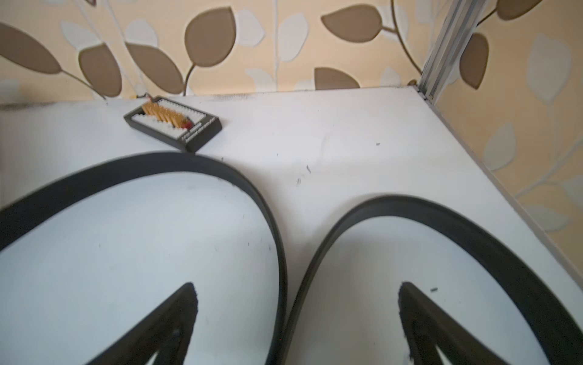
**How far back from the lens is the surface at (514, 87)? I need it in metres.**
0.277 metres

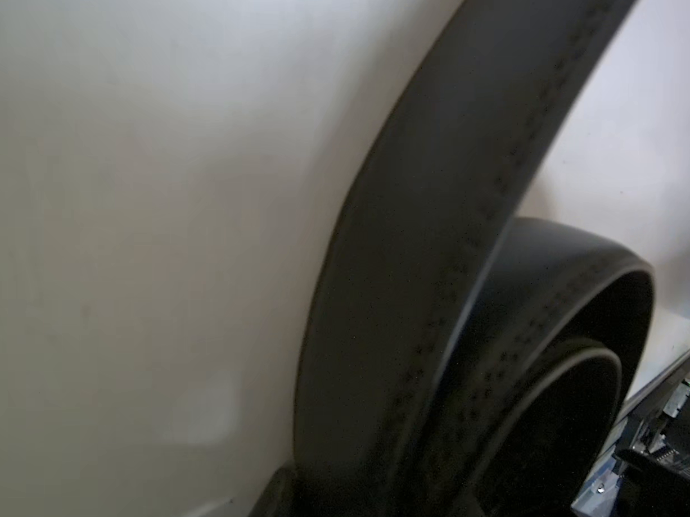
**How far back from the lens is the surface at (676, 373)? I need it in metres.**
0.359 metres

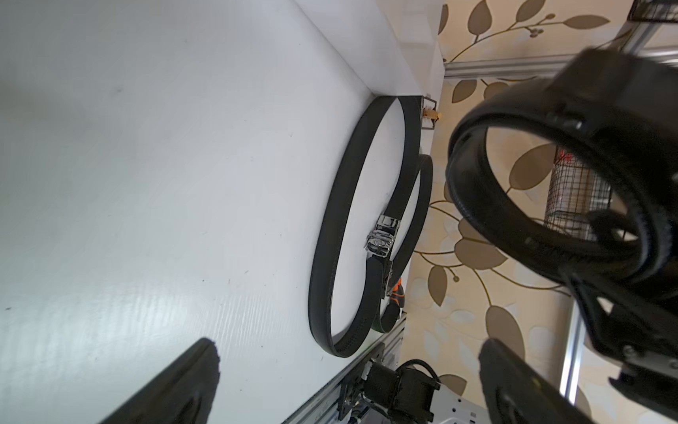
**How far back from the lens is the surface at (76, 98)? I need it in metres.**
0.135 metres

